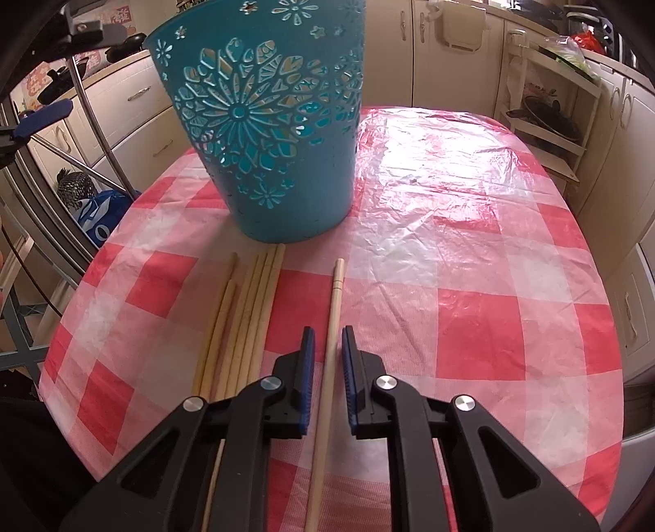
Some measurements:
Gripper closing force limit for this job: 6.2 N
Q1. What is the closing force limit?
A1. 6.2 N

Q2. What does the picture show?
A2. A black gripper over a checked table with wooden sticks and a teal flower-patterned container, in a kitchen.

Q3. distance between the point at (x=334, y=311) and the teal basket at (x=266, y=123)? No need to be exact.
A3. Looks like 4 inches.

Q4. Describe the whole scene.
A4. A round table with a red-and-white checked cover stands in a kitchen, holding a teal container with a flower pattern and several thin wooden sticks. One stick lies apart from the others, near a black two-jawed gripper reaching in from the bottom. White cabinets, drawers and a small shelf unit are in the background.

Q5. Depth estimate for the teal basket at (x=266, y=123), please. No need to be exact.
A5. Its depth is about 4 inches.

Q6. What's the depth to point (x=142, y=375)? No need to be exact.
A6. Looks like 5 inches.

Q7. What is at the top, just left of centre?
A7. A teal flower-patterned container

